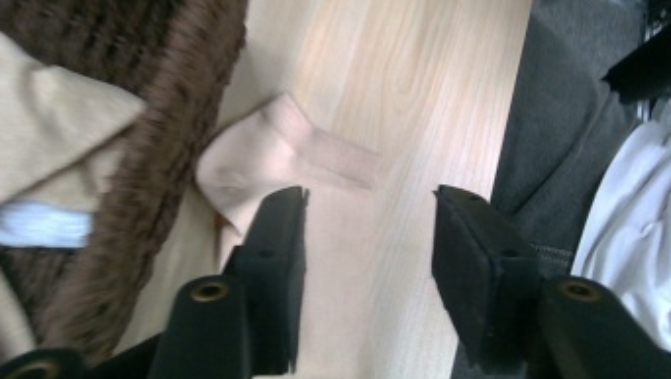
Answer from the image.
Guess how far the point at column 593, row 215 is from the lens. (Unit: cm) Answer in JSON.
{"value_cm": 34.4}
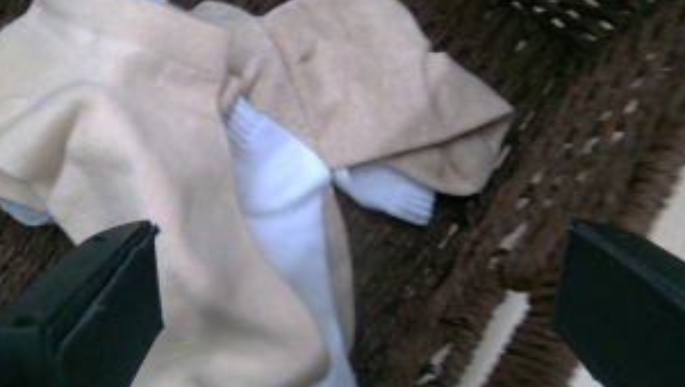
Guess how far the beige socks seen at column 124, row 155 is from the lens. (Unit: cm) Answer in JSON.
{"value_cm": 15.6}
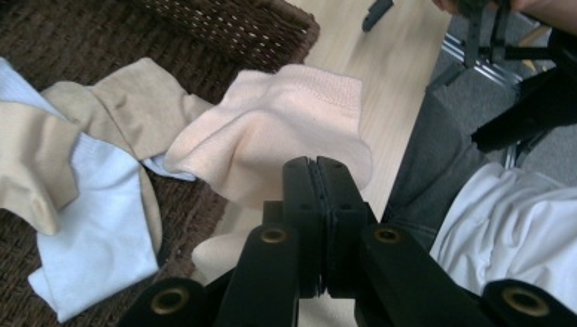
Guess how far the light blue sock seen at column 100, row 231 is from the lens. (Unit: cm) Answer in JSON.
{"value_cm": 25.6}
